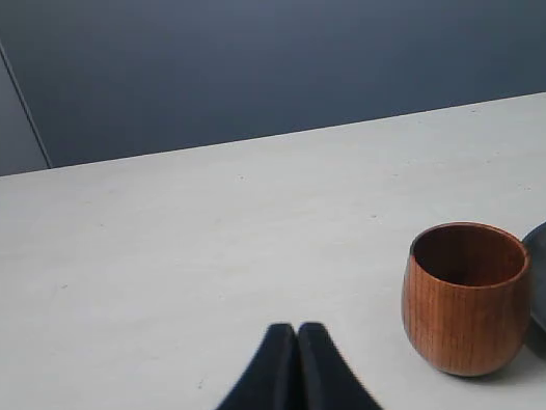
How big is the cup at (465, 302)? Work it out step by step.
True size: about 9.6 cm
Opposite edges: (460, 376), (472, 223)
Size in pixels = sqrt((472 - 460)^2 + (376 - 223)^2) = 153 px
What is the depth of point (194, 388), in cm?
34.3
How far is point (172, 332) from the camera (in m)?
0.39
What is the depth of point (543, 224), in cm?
42.3
